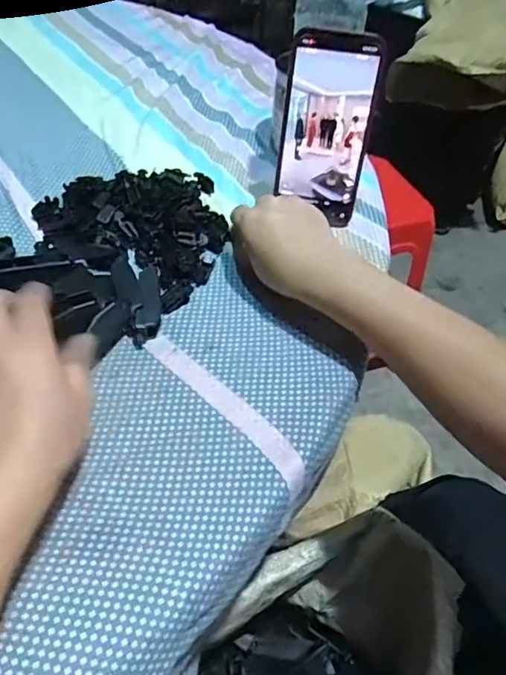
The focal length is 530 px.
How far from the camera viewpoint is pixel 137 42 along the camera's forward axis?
800 mm

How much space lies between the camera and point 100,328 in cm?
37.4

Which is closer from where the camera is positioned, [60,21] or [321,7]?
[321,7]

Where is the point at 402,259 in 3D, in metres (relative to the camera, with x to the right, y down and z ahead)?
(0.336, -0.175, 1.187)

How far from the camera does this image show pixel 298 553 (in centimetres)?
51.7

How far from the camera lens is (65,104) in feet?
2.126

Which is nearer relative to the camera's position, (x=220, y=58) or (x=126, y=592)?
(x=126, y=592)

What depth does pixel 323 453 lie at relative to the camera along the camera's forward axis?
14.15 inches

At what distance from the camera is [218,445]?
34.1cm

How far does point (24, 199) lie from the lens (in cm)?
50.2

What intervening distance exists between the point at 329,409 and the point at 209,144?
14.76 inches

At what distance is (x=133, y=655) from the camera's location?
0.264 meters

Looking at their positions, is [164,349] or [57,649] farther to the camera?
[164,349]

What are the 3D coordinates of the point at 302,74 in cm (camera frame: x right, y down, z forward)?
(4.2, -22.1, 44.3)

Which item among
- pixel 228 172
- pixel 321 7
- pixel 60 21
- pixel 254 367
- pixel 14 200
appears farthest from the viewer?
pixel 60 21

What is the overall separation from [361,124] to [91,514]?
378 mm

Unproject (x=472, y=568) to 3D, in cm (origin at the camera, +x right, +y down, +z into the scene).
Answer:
(21.3, 22.4, 51.1)

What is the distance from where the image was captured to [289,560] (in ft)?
1.681

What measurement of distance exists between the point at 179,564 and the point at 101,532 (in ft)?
0.159

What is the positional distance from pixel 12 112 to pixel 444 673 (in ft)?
2.391

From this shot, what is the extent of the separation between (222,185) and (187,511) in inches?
13.49

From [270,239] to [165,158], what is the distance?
0.233m

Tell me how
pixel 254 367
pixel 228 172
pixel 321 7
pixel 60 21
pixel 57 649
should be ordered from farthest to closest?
pixel 60 21 → pixel 228 172 → pixel 321 7 → pixel 254 367 → pixel 57 649
